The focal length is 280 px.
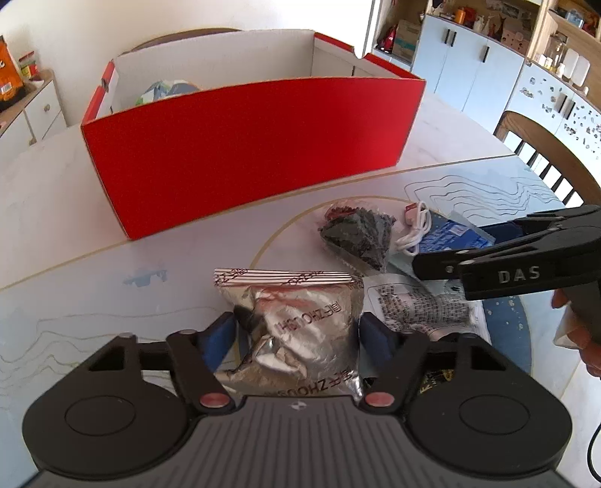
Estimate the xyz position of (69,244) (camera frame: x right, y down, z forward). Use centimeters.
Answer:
(-20.4, -0.5, 19.0)

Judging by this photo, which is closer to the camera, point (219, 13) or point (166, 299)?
point (166, 299)

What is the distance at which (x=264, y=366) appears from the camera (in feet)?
0.380

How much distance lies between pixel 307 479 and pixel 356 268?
0.169 meters

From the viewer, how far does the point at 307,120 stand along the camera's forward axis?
0.624 ft

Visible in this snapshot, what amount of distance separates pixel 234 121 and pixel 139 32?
3.116ft

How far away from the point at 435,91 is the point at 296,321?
2.576 meters

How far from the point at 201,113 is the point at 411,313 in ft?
0.597

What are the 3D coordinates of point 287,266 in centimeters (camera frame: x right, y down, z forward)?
(-0.7, 1.2, 20.1)

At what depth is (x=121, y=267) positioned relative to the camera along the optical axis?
0.184 metres

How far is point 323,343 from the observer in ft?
0.407

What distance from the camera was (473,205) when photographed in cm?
27.1

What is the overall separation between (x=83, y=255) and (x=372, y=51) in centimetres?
315.5

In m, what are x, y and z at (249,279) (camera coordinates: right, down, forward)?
(-0.026, 0.016, 0.152)

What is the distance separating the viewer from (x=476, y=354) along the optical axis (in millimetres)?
76

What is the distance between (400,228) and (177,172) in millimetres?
183

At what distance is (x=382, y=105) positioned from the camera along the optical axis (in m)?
0.209

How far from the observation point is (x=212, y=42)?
0.267 m

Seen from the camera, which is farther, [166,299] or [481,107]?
[481,107]

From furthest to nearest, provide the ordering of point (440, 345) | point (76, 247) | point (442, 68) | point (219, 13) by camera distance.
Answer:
1. point (442, 68)
2. point (219, 13)
3. point (76, 247)
4. point (440, 345)

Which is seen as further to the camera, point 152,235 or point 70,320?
point 152,235

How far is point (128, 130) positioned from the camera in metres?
0.131

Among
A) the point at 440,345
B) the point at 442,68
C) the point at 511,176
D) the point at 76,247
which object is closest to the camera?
the point at 440,345
